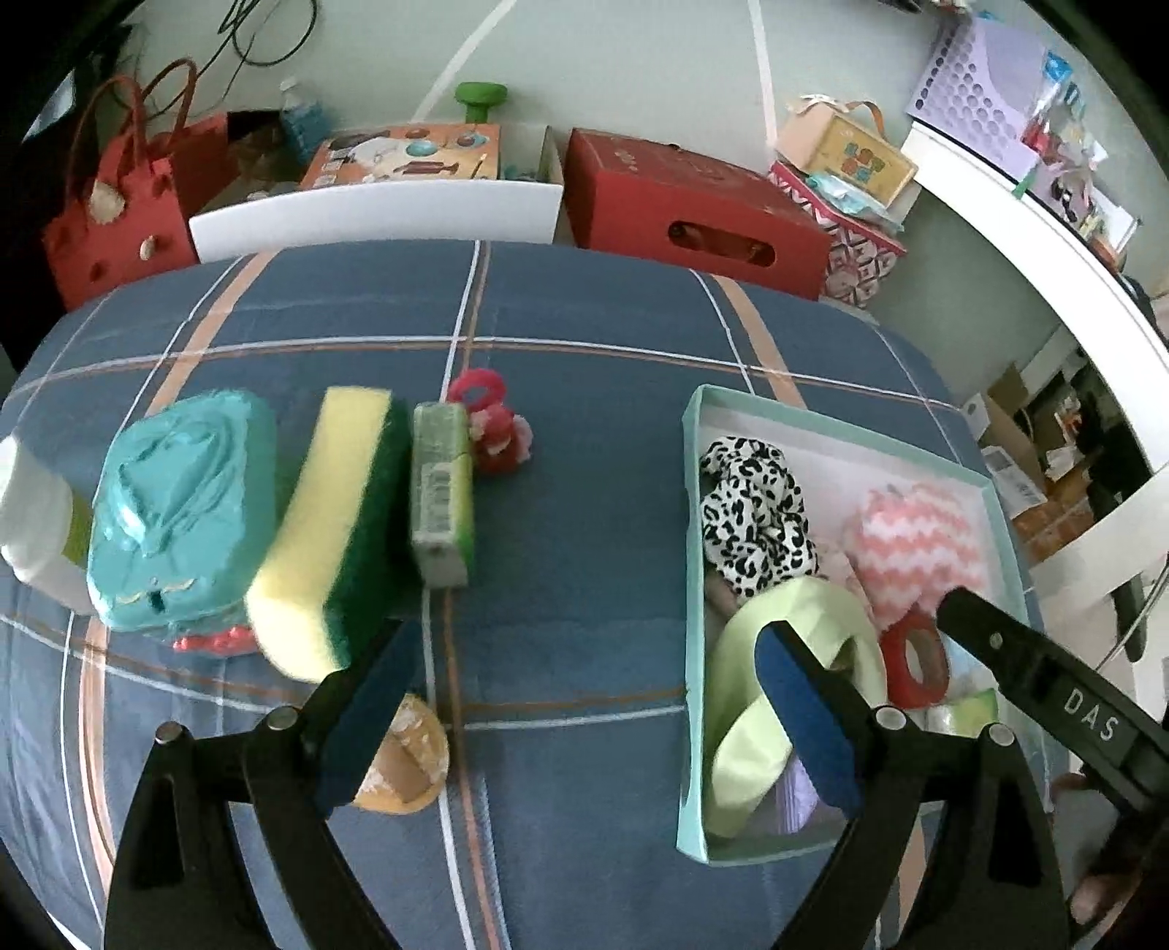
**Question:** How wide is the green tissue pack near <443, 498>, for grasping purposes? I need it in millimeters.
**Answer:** About 24 mm.

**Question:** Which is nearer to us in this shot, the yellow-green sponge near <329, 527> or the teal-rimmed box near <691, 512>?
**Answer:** The yellow-green sponge.

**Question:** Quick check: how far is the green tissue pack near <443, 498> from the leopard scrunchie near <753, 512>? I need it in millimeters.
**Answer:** About 127 mm.

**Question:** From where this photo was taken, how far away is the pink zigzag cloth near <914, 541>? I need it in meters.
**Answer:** About 0.184 m.

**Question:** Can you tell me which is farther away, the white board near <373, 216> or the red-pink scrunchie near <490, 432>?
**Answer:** The white board.

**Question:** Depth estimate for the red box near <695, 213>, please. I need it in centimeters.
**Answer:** About 42.6 cm.

